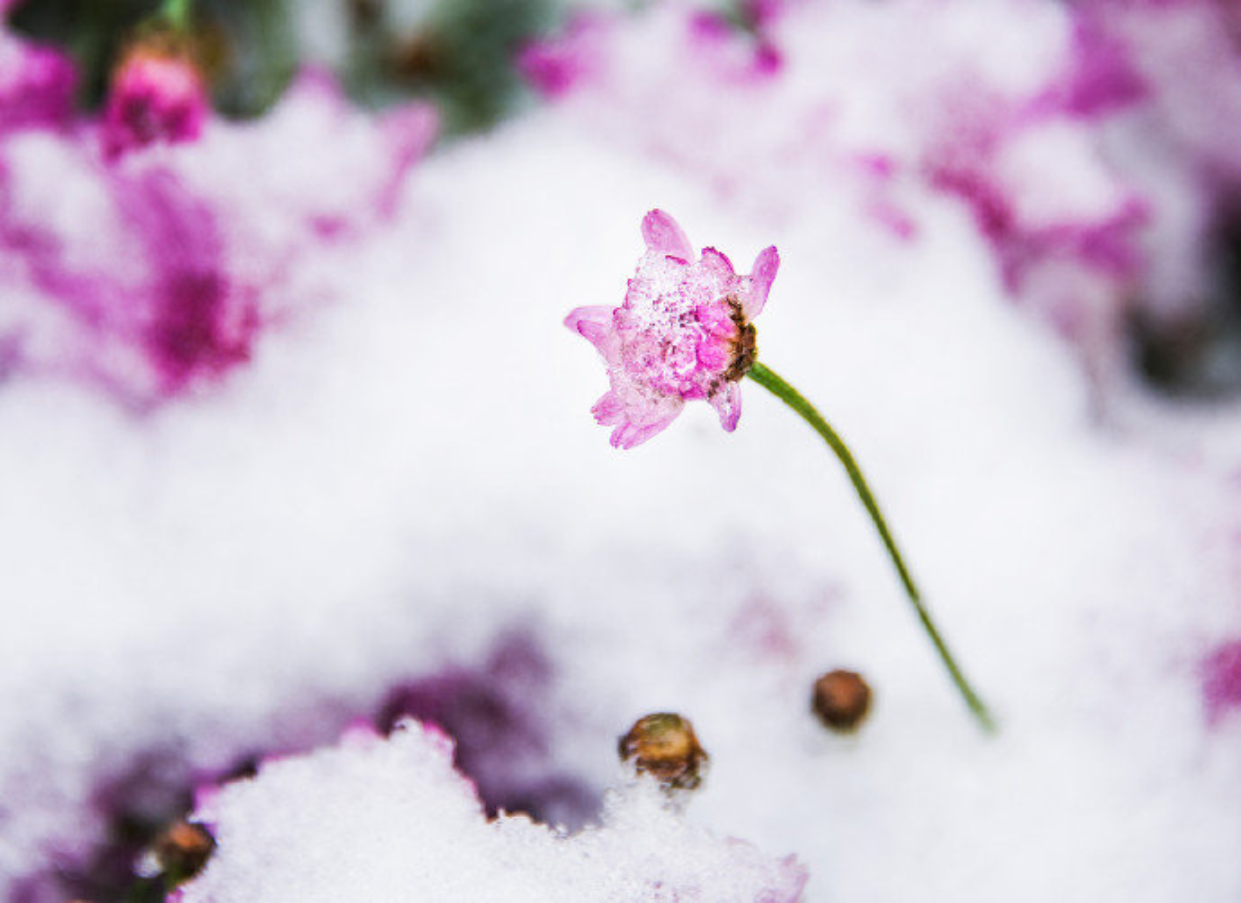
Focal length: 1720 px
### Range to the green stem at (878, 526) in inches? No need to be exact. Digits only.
7

